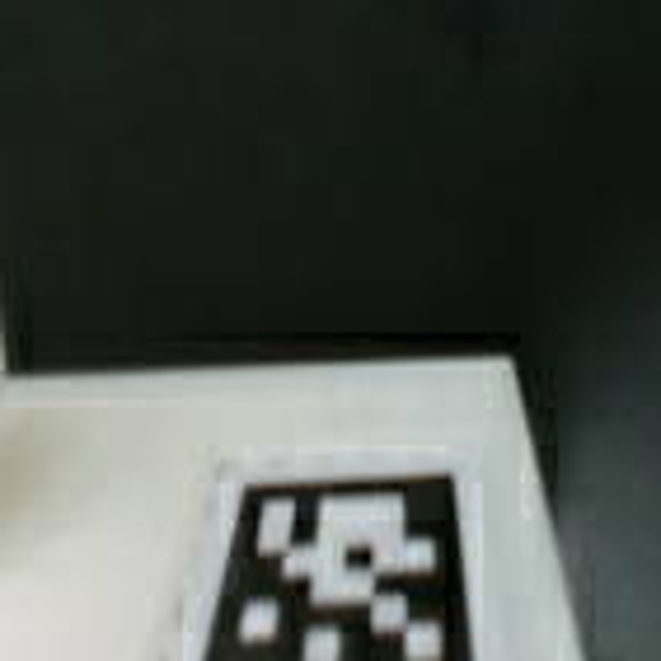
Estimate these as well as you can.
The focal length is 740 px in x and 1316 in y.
The surface at (616, 264) from the surface at (635, 503), distance? Answer in cm.
1.9 centimeters or so.

The surface at (255, 124) from the surface at (152, 7), distance? Answer in cm.
1.4 centimeters or so.

The surface at (316, 274) from the surface at (67, 185), distance? Answer in cm.
3.2 centimeters or so.

What depth does the camera see the surface at (67, 185) at? Answer in cm.
It's roughly 9.8 centimeters from the lens.

